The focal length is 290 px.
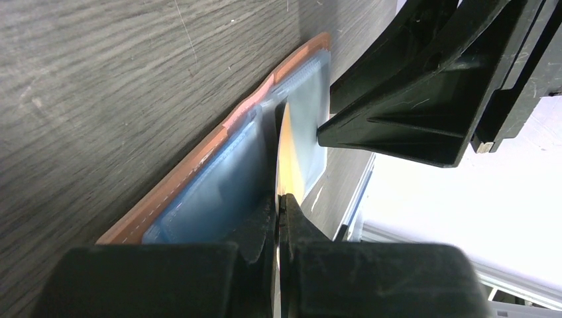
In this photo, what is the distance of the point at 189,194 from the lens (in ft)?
0.31

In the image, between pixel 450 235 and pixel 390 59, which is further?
pixel 450 235

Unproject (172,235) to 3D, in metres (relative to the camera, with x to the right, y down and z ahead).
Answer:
(-0.034, 0.023, 0.090)

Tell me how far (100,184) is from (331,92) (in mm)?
155

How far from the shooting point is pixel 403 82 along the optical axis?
5.45 inches

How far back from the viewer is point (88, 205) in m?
0.07

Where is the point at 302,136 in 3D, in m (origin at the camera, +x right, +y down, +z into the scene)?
(0.013, -0.014, 0.166)

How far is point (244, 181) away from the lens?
0.400ft

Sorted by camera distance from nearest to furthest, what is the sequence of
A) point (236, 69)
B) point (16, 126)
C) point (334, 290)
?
point (334, 290)
point (16, 126)
point (236, 69)

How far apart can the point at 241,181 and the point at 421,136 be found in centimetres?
11.1

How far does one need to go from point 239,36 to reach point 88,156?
0.222 ft

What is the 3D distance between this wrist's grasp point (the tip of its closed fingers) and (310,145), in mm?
45

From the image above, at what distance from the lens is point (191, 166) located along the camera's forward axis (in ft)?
0.32

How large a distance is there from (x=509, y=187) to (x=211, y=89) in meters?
0.60

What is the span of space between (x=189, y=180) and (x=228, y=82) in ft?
0.13

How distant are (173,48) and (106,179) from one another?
0.134ft

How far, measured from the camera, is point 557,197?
1.578ft

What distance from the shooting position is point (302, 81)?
0.15m

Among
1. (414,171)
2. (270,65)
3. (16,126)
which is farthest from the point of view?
(414,171)

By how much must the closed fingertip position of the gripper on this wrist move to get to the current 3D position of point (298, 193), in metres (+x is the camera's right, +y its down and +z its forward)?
(0.014, 0.002, 0.031)

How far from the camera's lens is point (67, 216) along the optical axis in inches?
2.67

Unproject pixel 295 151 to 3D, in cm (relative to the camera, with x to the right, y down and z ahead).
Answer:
(0.8, -0.5, 16.2)

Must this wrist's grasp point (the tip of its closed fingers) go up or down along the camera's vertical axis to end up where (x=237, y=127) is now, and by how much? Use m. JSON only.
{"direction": "up", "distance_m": 0.031}

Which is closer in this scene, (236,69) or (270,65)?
(236,69)

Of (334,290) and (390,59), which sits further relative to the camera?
(390,59)

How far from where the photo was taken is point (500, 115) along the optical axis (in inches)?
5.51

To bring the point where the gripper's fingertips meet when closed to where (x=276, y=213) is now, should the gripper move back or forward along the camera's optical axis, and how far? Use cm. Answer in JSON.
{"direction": "back", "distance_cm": 4.0}
